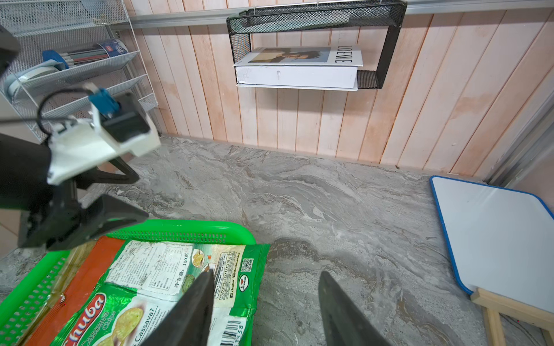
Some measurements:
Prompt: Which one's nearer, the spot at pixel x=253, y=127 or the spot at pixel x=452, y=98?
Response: the spot at pixel x=452, y=98

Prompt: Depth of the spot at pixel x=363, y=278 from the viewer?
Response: about 37.4 centimetres

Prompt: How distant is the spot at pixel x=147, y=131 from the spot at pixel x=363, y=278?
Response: about 42.5 centimetres

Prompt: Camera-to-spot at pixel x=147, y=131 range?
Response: about 19.6 centimetres

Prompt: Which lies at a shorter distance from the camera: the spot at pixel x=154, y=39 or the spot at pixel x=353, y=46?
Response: the spot at pixel x=353, y=46

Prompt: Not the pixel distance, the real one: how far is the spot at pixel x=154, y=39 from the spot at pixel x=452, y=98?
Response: about 90.2 centimetres

